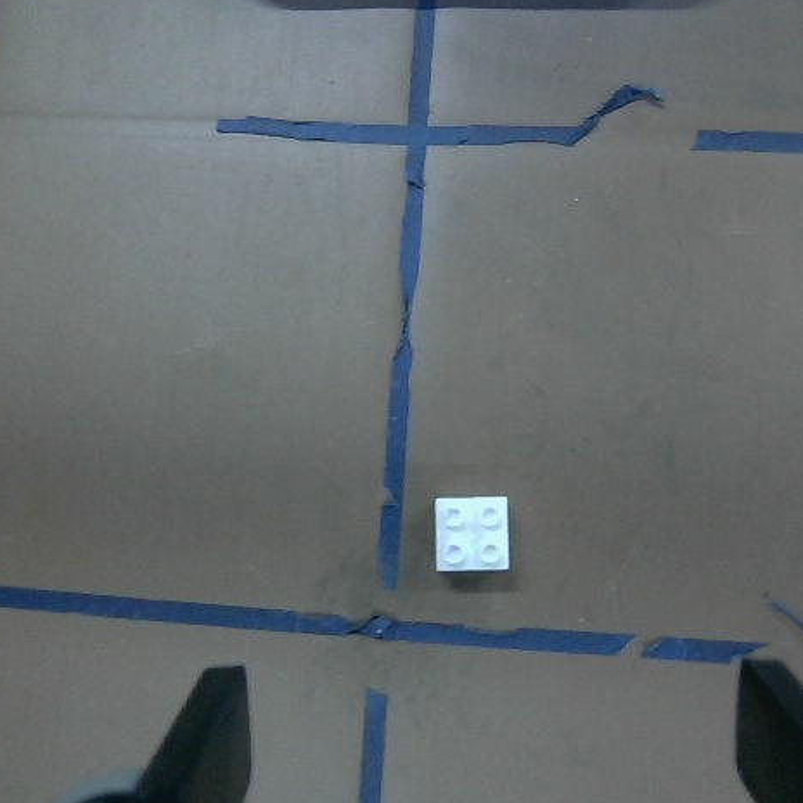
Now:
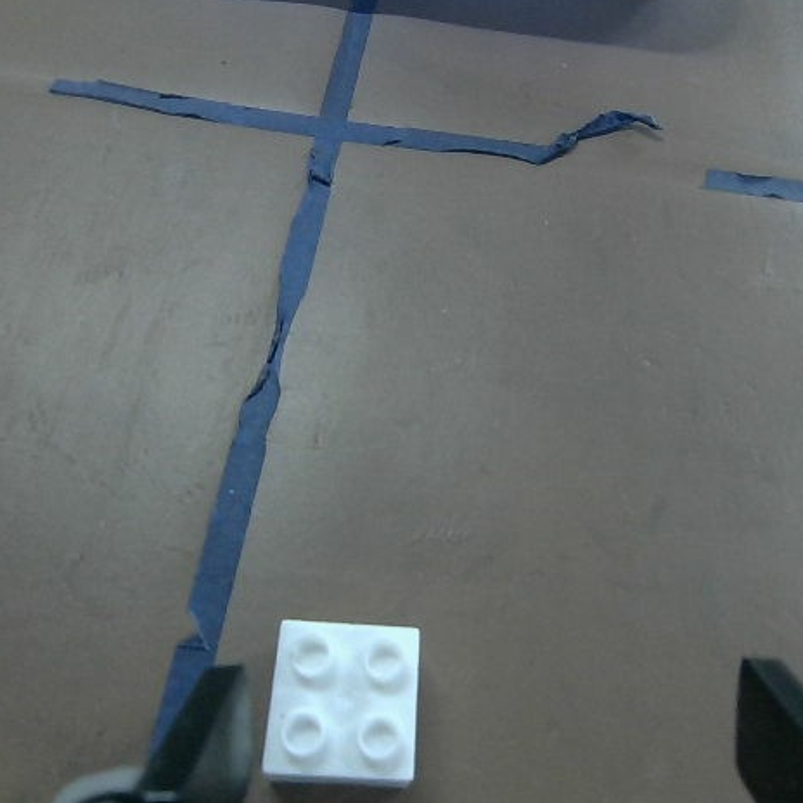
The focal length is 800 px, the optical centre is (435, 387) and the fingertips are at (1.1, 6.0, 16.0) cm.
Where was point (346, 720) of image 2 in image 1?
[474, 544]
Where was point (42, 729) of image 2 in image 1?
[323, 552]
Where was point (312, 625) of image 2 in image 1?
[451, 500]
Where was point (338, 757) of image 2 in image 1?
[471, 561]
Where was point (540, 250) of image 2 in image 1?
[572, 222]
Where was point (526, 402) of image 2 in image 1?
[564, 341]
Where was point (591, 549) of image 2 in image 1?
[602, 433]
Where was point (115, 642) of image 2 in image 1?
[349, 507]
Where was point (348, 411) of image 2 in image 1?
[455, 360]
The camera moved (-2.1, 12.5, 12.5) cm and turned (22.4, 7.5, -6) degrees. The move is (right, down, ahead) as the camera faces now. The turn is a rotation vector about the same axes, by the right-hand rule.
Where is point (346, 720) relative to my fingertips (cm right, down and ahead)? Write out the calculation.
Match in image 1: (474, 544)
Lens distortion: small
With the camera's turn undone = (474, 544) rotated by (-22.4, -7.5, 6) degrees = (327, 916)
Parallax in y = 916 - 720 = 196 px
Pixels from centre = 916 - 387 = 529 px
Depth = (focal length * move down - pixels from centre * move ahead) / parallax = (800 * 12.5 - 529 * 12.5) / 196 = (10000 - 6612.5) / 196 = 3387.5 / 196 = 17.3 cm
Right of the camera = (x - centre x) * depth / focal length = (346 - 435) * 17.3 / 800 = -1.9 cm
Down from the camera = (y - centre y) * depth / focal length = (720 - 387) * 17.3 / 800 = 7.2 cm
Offset = (right, down, depth) - fingertips = (-1.9, 7.2, 17.3) - (1.1, 6.0, 16.0) = (-3.0, 1.2, 1.3) cm
Would the fingertips close on that exact spot? maybe
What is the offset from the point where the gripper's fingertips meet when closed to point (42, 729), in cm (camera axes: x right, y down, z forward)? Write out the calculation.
Match in image 1: (323, 552)
Lens distortion: small
With the camera's turn undone = (323, 552) rotated by (-22.4, -7.5, 6) degrees = (142, 917)
Parallax in y = 917 - 729 = 188 px
Pixels from centre = 917 - 387 = 530 px
Depth = (focal length * move down - pixels from centre * move ahead) / parallax = (800 * 12.5 - 530 * 12.5) / 188 = (10000 - 6625) / 188 = 3375 / 188 = 18.0 cm
Right of the camera = (x - centre x) * depth / focal length = (42 - 435) * 18.0 / 800 = -8.8 cm
Down from the camera = (y - centre y) * depth / focal length = (729 - 387) * 18.0 / 800 = 7.7 cm
Offset = (right, down, depth) - fingertips = (-8.8, 7.7, 18.0) - (1.1, 6.0, 16.0) = (-9.9, 1.7, 2.0) cm
Would the fingertips close on that exact spot? no
